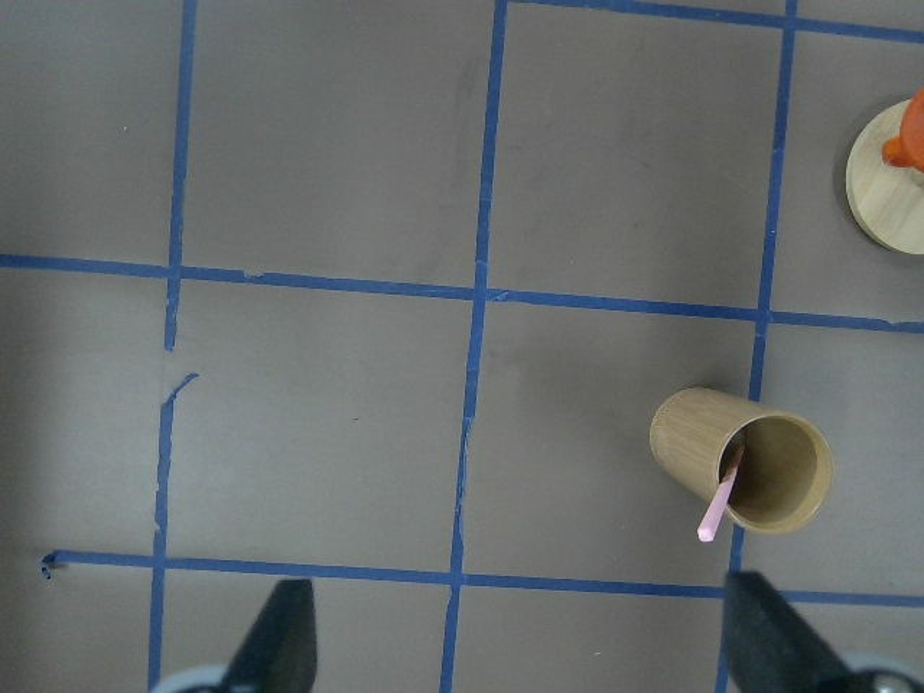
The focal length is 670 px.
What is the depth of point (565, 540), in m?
0.559
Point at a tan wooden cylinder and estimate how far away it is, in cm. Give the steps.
Pixel: (787, 465)
Opposite edges: (650, 431), (827, 490)
Span in the image = √((827 - 650)² + (490 - 431)²) = 187 px
True span ≈ 13.9 cm
Distance = focal length · true span / span in the image = 670 · 13.9 / 187 = 49.8 cm
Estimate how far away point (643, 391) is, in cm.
55.4
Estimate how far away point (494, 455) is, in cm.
55.2
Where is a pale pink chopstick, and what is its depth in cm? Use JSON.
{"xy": [708, 527], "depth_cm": 35.4}
